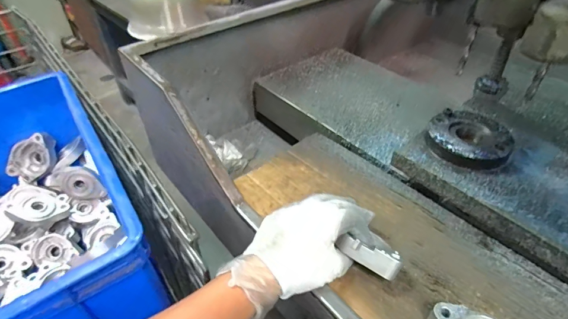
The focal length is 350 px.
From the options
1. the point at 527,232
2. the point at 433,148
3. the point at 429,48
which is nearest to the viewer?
the point at 527,232

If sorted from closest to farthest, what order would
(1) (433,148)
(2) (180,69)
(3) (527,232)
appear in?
(3) (527,232) → (1) (433,148) → (2) (180,69)

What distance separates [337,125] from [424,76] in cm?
54.6

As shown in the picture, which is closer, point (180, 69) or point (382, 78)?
point (180, 69)

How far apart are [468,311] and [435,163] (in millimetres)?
190

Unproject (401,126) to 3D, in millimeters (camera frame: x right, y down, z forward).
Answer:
(206, -58, 617)

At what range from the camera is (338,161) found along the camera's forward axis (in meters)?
0.53

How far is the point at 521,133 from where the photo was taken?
1.644ft

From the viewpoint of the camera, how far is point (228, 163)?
0.67 m

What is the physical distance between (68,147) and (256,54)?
1.427 feet

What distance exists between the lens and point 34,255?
24.85 inches

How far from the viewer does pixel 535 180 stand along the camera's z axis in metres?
0.43

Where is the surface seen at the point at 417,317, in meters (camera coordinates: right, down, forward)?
(0.132, 0.156, 0.344)

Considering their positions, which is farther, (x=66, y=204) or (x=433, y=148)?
(x=66, y=204)

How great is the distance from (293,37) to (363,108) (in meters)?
0.24

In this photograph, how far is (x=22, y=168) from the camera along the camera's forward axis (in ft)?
2.26

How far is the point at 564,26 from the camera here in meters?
0.18

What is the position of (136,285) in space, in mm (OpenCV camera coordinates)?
(-165, 140, 389)

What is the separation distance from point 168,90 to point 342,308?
1.112 feet

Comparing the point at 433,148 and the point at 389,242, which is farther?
the point at 433,148

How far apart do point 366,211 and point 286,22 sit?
0.48 meters

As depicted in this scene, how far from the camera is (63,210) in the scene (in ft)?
2.25

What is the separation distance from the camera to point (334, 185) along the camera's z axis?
1.621 feet
